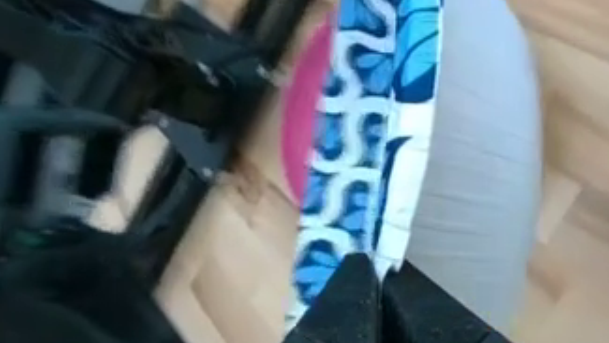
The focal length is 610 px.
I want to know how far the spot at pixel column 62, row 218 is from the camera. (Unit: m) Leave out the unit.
0.207
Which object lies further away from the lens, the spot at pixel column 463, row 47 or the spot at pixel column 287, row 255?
spot at pixel column 287, row 255
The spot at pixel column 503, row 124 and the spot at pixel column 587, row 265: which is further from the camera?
spot at pixel column 587, row 265
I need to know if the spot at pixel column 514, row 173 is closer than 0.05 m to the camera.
Nope
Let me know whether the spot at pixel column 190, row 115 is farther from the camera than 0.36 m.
Yep
